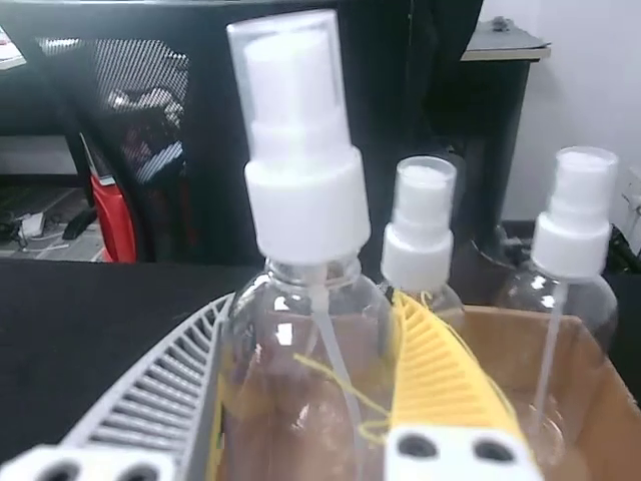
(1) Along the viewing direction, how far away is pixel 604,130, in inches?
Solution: Around 59.9 inches.
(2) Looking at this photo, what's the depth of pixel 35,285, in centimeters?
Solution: Around 35.4 centimeters.
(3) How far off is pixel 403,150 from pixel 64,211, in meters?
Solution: Around 1.545 meters.
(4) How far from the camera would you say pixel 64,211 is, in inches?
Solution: Around 65.2 inches.
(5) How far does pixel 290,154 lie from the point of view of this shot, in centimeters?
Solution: Around 8.7 centimeters.
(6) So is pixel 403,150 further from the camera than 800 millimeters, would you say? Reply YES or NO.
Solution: NO.
